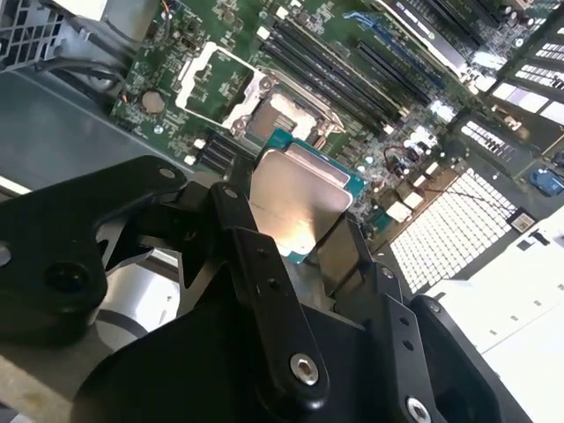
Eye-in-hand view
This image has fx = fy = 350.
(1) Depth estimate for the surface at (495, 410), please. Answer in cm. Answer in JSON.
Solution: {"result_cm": 8.0}
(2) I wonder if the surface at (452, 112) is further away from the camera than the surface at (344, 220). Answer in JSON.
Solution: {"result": true}
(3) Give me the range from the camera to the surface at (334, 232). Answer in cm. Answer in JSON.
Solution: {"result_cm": 15.1}
